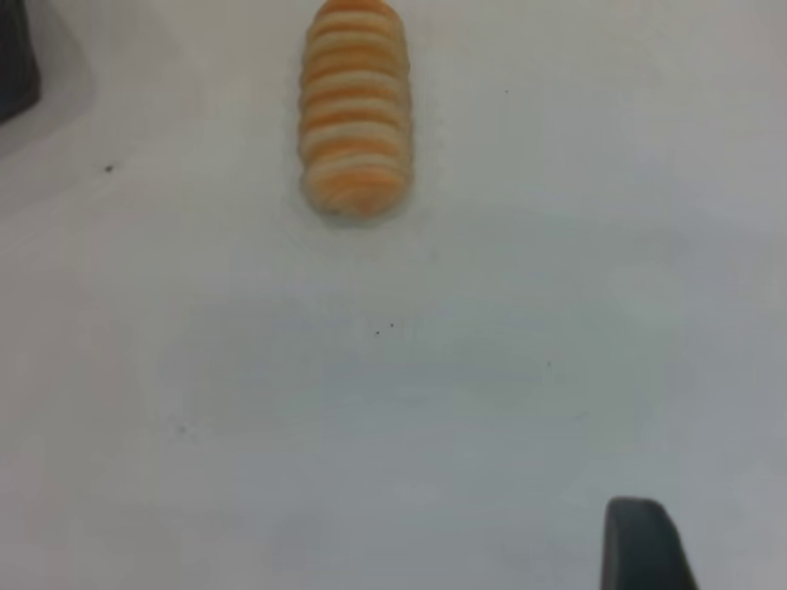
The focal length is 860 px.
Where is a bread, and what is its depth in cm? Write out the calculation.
Position in the image: (358, 106)
Edge pixels: (300, 110), (412, 110)
Span in pixels = 412 - 300 = 112 px
Actual span ≈ 6.4 cm
Depth = focal length × actual span / span in pixels = 860 × 6.4 / 112 = 49.1 cm
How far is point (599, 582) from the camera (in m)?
0.413
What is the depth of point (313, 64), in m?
0.503
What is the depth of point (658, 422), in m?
0.448
